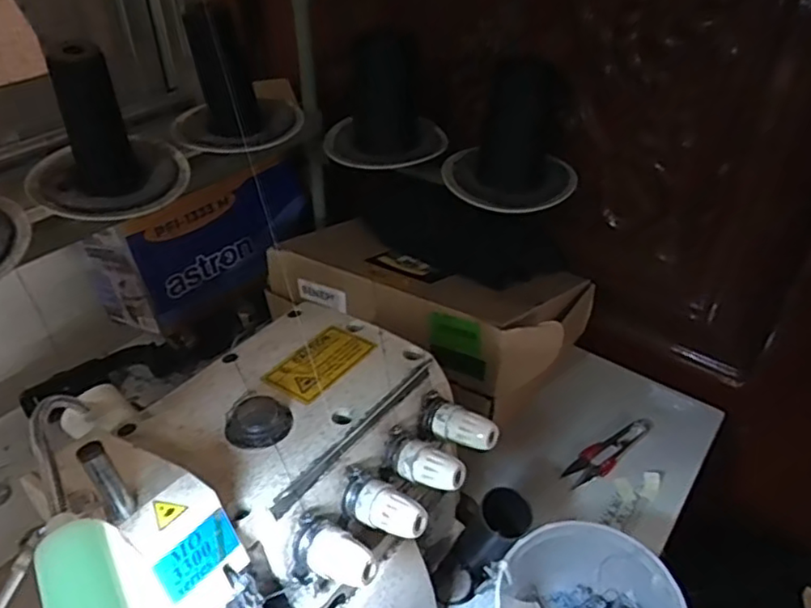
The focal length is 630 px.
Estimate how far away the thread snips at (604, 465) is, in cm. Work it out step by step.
Endpoints: (562, 478), (648, 421)
Actual span ≈ 9.4 cm
Span in pixels = √((648 − 562)² + (478 − 421)²) = 103 px
Depth = focal length × actual span / span in pixels = 630 × 9.4 / 103 = 57.5 cm
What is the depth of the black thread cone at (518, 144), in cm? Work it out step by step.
Endpoints: (514, 58), (513, 214)
Actual span ≈ 14.2 cm
Span in pixels = √((514 − 513)² + (214 − 58)²) = 156 px
Depth = focal length × actual span / span in pixels = 630 × 14.2 / 156 = 57.3 cm
